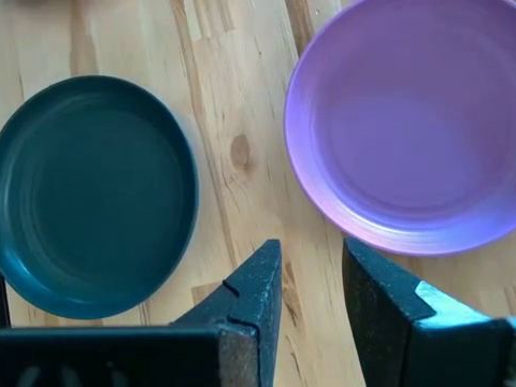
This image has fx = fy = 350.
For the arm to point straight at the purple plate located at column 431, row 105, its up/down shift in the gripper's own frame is 25 mm up.
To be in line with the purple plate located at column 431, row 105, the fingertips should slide 106 mm right.
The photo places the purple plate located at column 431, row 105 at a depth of 269 mm.
